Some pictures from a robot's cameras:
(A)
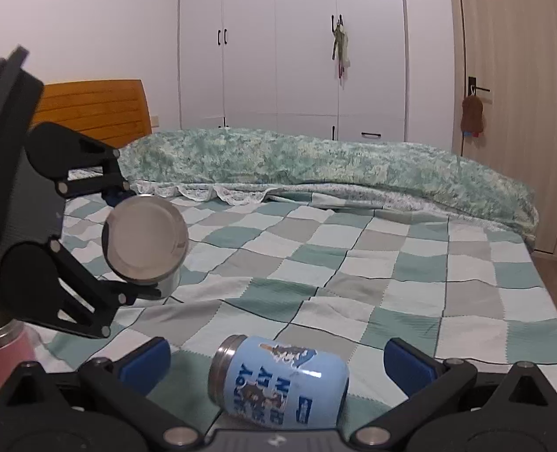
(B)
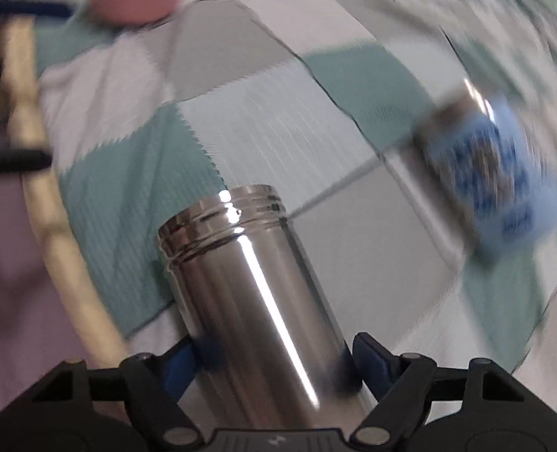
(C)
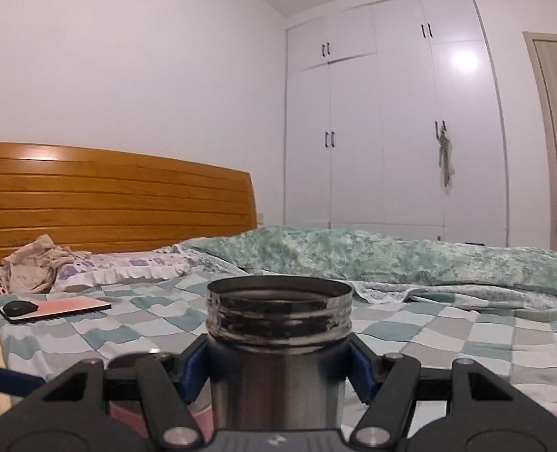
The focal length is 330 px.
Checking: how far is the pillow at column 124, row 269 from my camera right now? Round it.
Approximately 105 centimeters.

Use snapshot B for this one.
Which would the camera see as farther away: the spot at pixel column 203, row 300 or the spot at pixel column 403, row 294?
The spot at pixel column 403, row 294.

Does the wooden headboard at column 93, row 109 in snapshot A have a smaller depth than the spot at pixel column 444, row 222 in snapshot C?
Yes.

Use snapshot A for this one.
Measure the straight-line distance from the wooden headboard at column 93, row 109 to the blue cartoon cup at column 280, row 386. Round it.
Approximately 194 centimeters.

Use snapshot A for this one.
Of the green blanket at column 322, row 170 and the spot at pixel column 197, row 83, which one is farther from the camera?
The spot at pixel column 197, row 83.

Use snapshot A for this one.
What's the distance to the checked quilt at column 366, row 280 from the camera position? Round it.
Approximately 52 centimeters.

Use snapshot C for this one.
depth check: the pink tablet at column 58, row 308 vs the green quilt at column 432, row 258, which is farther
The green quilt.

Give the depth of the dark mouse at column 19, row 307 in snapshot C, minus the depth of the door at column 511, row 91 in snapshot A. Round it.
-92 centimeters.

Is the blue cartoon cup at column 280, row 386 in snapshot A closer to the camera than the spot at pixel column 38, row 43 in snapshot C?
Yes.

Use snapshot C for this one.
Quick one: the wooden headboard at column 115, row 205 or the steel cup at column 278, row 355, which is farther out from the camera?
The wooden headboard.

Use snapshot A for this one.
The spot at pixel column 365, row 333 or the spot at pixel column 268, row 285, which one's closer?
The spot at pixel column 365, row 333.

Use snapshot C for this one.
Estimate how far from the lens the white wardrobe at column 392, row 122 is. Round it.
Approximately 210 centimeters.

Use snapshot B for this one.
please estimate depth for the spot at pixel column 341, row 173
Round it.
Approximately 20 centimeters.

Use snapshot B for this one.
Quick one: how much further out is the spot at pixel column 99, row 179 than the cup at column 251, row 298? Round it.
Approximately 5 centimeters.

